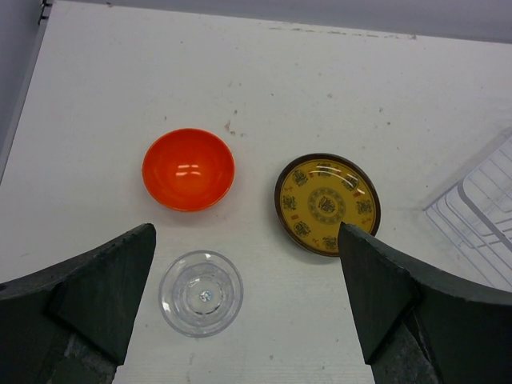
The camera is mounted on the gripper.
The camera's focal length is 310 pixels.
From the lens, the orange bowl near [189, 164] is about 416 millimeters away.
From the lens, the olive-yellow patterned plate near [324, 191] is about 444 millimeters away.
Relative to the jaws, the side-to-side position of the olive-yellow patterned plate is 100 millimeters to the right.
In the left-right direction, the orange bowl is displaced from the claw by 86 millimeters to the left.
